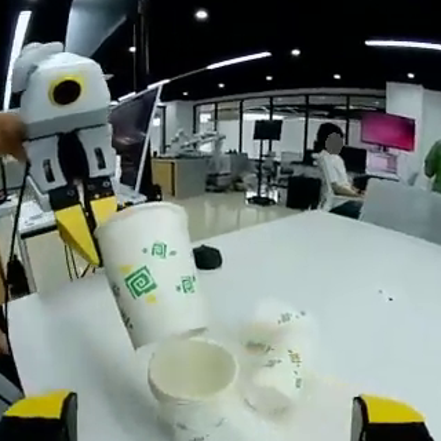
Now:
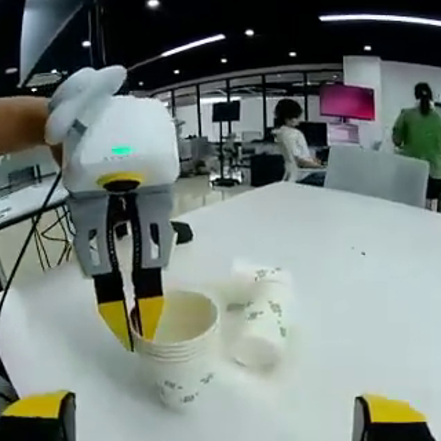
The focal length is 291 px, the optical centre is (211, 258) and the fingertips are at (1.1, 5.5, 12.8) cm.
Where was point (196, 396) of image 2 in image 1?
[206, 437]
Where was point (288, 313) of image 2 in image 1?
[307, 362]
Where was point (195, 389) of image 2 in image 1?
[205, 431]
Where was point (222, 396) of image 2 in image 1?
out of view
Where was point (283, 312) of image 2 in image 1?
[301, 362]
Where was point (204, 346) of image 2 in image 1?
[218, 389]
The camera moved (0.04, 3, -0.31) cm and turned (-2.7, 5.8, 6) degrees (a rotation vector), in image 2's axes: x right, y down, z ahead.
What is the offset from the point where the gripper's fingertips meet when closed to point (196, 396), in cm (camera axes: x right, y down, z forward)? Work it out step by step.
Match in image 1: (206, 437)
Lens distortion: too large to triangulate
Depth ~ 24.2 cm
Right of the camera ~ -1.4 cm
Down from the camera ~ 12.5 cm
Offset = (right, down, depth) - fingertips = (-1.4, 12.5, 24.2) - (1.1, 5.5, 12.8) = (-2.5, 7.0, 11.4) cm
Between the fingers? no
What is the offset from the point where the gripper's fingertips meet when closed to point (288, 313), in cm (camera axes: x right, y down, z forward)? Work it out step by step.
Match in image 1: (307, 362)
Lens distortion: too large to triangulate
Depth ~ 30.4 cm
Right of the camera ~ 8.4 cm
Down from the camera ~ 6.0 cm
Offset = (right, down, depth) - fingertips = (8.4, 6.0, 30.4) - (1.1, 5.5, 12.8) = (7.3, 0.5, 17.6) cm
Between the fingers? no
